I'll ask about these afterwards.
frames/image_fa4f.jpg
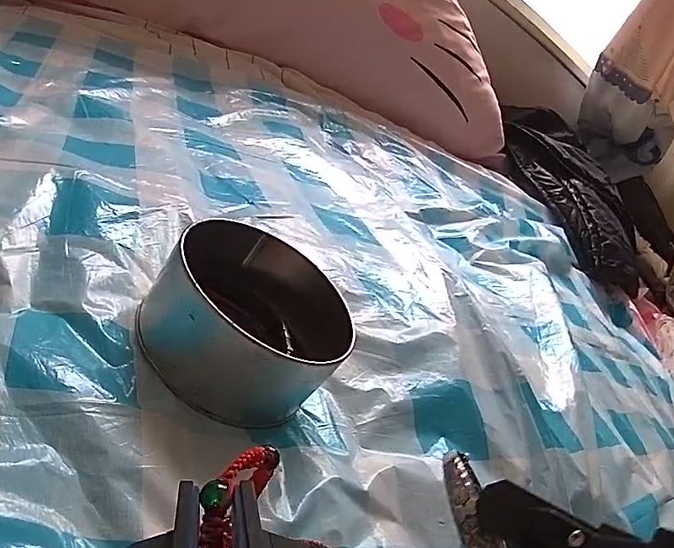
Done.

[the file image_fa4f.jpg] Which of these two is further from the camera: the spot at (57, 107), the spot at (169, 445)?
The farther one is the spot at (57, 107).

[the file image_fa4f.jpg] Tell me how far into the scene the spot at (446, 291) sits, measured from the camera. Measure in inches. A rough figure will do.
Somewhere near 17 inches.

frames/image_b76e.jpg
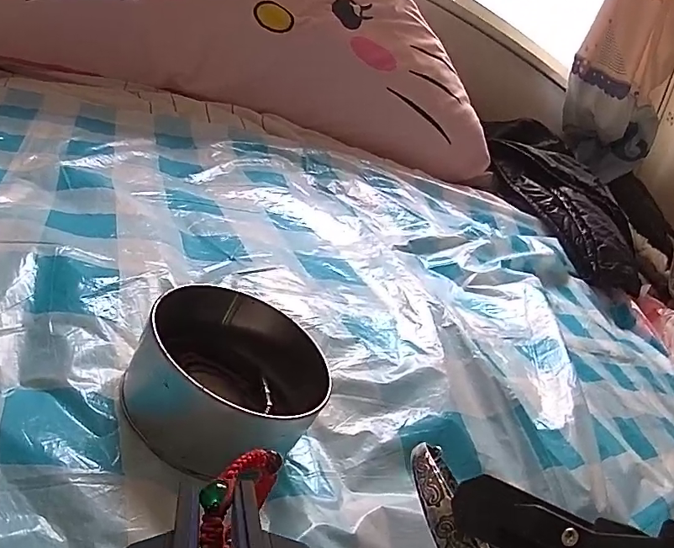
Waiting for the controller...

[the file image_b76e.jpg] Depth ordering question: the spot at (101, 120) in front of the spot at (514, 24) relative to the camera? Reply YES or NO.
YES

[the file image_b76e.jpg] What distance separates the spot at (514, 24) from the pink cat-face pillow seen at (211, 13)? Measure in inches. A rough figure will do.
It's about 40 inches.

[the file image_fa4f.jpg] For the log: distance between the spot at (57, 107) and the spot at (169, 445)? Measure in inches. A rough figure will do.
Around 14 inches, point to point.

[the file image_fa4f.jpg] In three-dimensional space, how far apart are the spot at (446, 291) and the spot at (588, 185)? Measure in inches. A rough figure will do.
I get 35 inches.

